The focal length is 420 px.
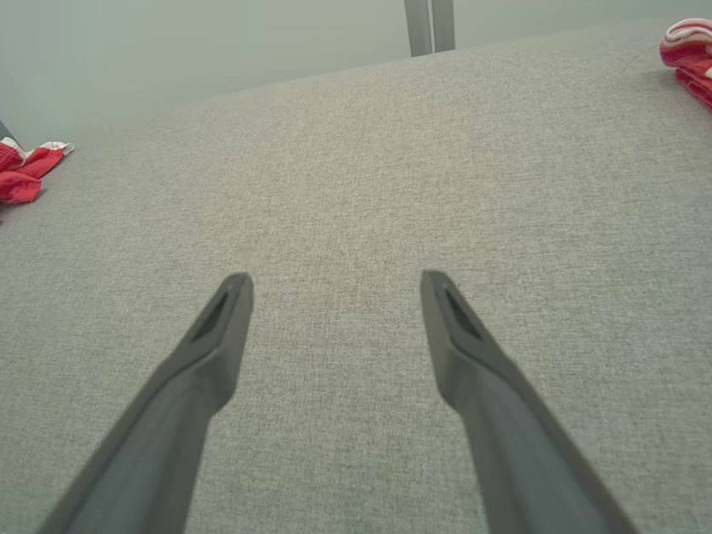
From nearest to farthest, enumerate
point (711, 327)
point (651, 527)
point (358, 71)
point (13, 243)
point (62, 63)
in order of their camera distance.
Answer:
point (651, 527) → point (711, 327) → point (13, 243) → point (358, 71) → point (62, 63)

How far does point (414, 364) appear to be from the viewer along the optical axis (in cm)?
20.0

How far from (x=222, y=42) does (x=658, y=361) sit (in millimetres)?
819

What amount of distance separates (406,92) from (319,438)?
0.299m

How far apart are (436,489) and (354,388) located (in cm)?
5.3

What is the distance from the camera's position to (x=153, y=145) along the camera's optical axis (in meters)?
0.414

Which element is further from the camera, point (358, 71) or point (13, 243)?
point (358, 71)

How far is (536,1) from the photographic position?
66.2cm

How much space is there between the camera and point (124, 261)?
0.952ft

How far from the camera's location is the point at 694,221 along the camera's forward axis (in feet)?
0.706

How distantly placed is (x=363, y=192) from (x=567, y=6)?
2.022 feet

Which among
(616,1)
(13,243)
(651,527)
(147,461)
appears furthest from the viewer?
(616,1)

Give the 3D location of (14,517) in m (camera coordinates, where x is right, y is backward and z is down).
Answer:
(-0.179, -0.206, 0.133)

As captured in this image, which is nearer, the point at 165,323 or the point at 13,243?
the point at 165,323

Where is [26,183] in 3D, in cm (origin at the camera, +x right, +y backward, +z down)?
(-33.1, -39.1, -8.3)

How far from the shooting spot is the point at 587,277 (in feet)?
0.681

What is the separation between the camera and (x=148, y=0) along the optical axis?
2.320 feet

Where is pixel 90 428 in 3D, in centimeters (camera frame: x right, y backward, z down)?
(-14.4, -21.8, 8.8)

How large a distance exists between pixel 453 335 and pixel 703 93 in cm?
29.7

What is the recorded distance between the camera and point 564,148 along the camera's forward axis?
268 mm

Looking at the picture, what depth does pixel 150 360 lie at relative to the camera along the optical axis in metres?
0.233

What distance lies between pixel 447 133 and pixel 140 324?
9.58 inches

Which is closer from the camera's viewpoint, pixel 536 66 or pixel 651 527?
pixel 651 527
